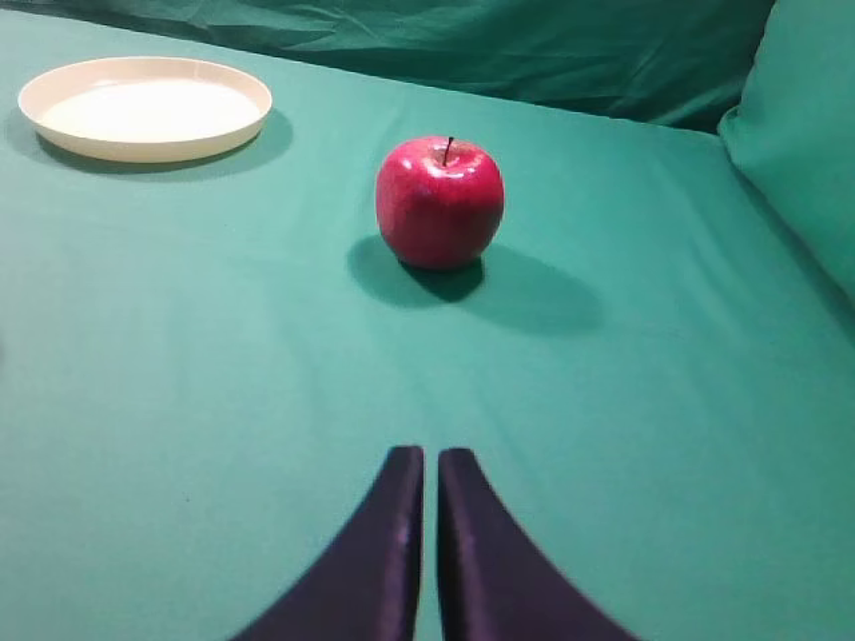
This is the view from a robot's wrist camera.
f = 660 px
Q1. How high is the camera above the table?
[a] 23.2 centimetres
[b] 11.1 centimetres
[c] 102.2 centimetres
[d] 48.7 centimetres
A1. a

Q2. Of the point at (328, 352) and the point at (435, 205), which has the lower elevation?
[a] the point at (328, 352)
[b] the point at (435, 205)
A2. a

